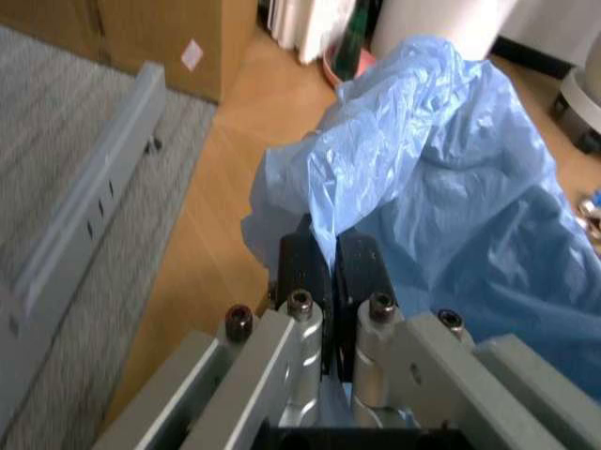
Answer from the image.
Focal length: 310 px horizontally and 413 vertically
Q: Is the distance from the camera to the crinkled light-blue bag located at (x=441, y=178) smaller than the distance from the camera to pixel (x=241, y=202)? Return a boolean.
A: true
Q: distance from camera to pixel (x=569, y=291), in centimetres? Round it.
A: approximately 21 cm
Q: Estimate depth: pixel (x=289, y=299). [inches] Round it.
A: approximately 3 in
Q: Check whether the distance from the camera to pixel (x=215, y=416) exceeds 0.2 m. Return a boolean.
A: false
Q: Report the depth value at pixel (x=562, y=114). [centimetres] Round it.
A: approximately 116 cm
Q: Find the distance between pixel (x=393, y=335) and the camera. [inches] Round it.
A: approximately 3 in
